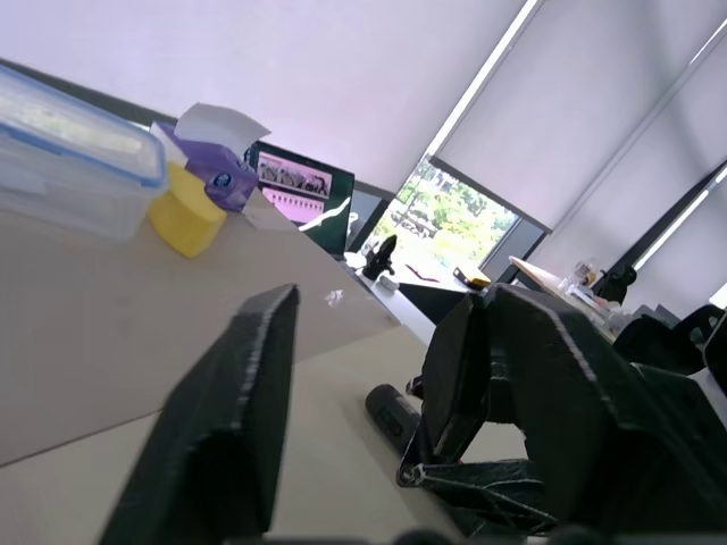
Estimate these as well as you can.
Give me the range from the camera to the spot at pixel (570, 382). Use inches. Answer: 2.7
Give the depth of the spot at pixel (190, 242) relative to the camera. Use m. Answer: 0.464
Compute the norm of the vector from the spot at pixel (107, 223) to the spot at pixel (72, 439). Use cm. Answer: 21.2
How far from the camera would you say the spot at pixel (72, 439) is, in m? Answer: 0.250
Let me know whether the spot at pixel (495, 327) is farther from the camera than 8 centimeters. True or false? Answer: true
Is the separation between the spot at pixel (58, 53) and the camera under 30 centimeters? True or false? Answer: false
